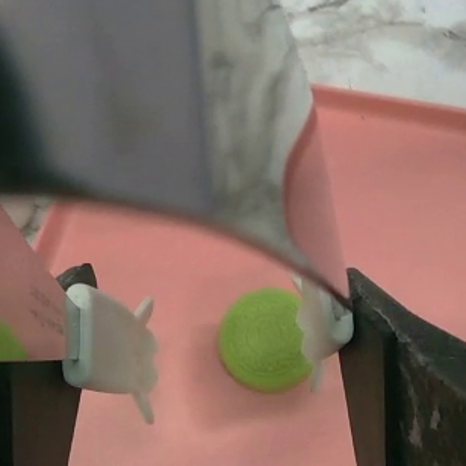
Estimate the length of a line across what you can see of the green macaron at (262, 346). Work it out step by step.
Real size ≈ 4.4 cm
Edges: (253, 293), (271, 392)
Size in the image = sqrt((271 - 253)^2 + (392 - 293)^2) = 101 px
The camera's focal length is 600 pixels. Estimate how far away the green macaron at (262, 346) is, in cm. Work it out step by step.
Distance = focal length * real size / size in the image = 600 * 4.4 / 101 = 26.1 cm
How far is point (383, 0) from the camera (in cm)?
33.3
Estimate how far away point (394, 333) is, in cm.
9.7
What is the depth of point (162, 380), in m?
0.264
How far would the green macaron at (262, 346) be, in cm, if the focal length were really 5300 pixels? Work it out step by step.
Distance = focal length * real size / size in the image = 5300 * 4.4 / 101 = 230.9 cm
